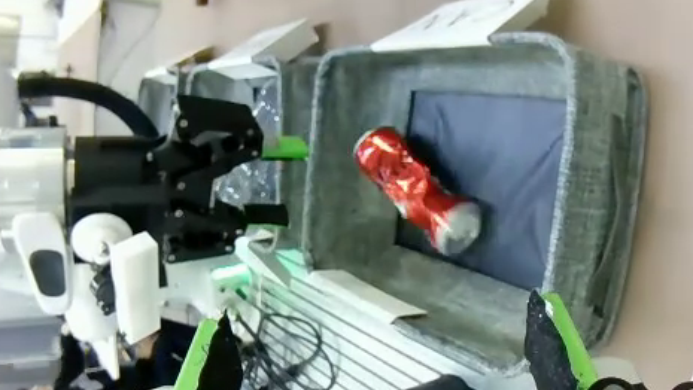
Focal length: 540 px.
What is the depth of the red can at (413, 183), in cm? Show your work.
Real size: about 13.5 cm
Endpoints: (365, 135), (471, 241)
Size in the image = sqrt((471 - 365)^2 + (241 - 135)^2) = 150 px
Depth = focal length * real size / size in the image = 540 * 13.5 / 150 = 48.6 cm
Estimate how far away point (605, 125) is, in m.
0.312
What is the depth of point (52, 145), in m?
0.291
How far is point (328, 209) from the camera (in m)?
0.541
